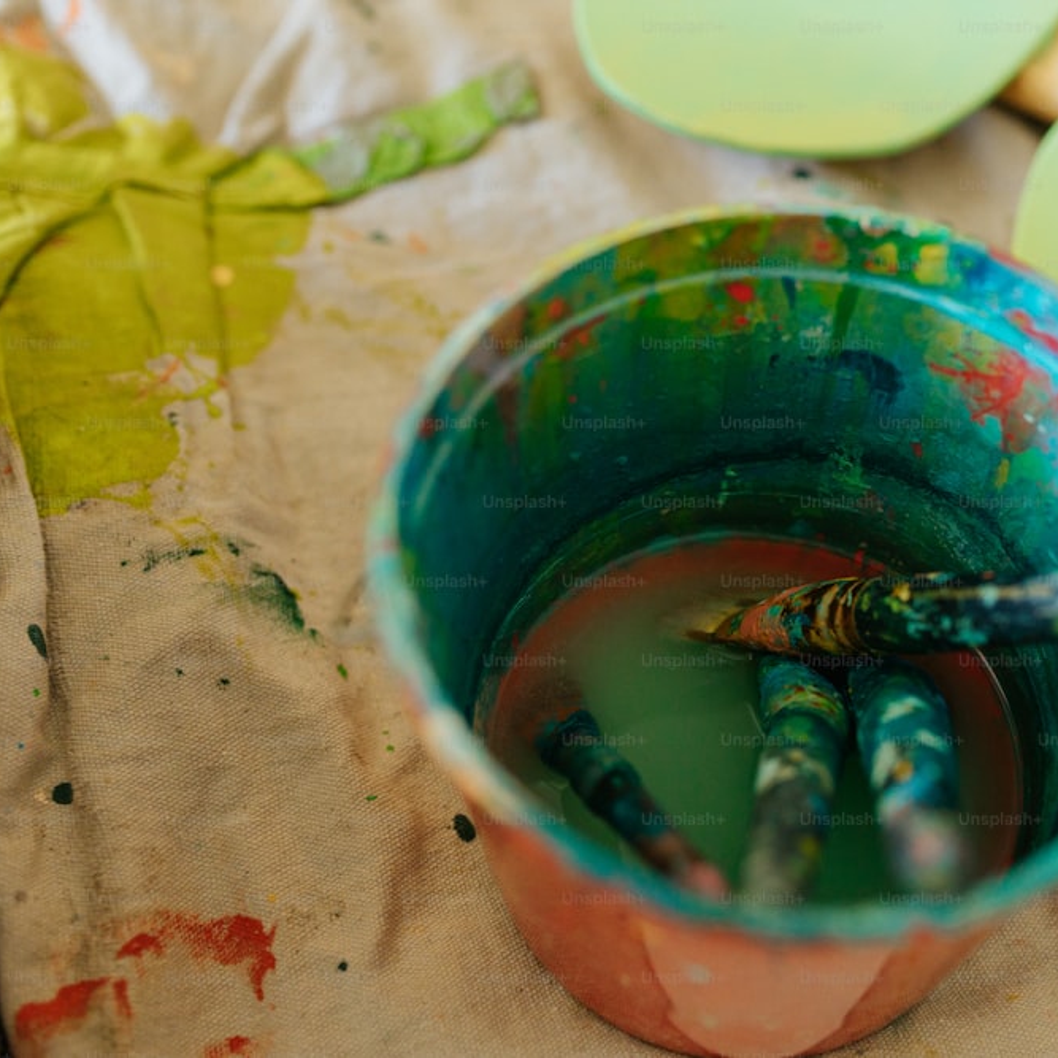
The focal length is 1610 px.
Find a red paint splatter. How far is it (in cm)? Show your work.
Position in the image: (211, 943)
Endpoints: (130, 938), (272, 950)
Size in pixels = √((272 − 130)² + (950 − 938)²) = 143 px
True size ≈ 2.5 cm
Distance from the camera = focal length × true size ÷ size in pixels = 1610 × 2.5 ÷ 143 = 28.1 cm
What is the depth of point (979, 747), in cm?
28.8
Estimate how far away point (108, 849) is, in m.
0.281
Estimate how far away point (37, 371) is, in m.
0.320
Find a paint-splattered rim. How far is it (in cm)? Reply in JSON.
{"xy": [608, 865], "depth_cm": 18.6}
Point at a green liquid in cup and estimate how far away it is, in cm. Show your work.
Position in the image: (719, 708)
Endpoints: (529, 636), (1019, 812)
Size in pixels = √((1019 − 529)² + (812 − 636)²) = 521 px
True size ≈ 9.4 cm
Distance from the camera = focal length × true size ÷ size in pixels = 1610 × 9.4 ÷ 521 = 29.0 cm
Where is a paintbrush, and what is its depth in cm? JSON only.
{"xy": [968, 609], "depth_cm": 23.0}
